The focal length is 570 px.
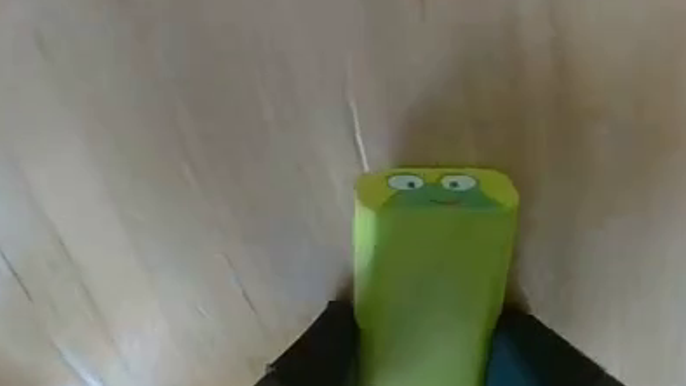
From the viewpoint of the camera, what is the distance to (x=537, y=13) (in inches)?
3.21

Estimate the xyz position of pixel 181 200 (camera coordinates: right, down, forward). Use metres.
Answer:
(-0.027, 0.001, 0.096)

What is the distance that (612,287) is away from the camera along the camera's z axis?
0.095 meters

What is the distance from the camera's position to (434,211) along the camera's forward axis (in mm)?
79

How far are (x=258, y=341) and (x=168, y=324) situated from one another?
0.017 m

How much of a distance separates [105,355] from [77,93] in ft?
0.167

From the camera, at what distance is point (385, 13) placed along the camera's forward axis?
83mm

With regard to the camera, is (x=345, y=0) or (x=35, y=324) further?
(x=35, y=324)

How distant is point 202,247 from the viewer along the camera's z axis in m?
0.099

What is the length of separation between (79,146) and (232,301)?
3.7 centimetres

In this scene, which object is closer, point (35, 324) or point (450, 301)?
point (450, 301)

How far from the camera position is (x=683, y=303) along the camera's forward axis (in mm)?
95

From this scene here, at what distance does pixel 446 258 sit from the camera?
8.1 cm

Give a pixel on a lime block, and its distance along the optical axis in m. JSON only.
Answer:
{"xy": [432, 329], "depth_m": 0.085}

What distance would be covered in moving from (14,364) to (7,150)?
45mm

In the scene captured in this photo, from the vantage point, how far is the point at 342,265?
97 millimetres

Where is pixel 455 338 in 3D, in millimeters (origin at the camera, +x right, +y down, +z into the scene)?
(17, 23, 86)
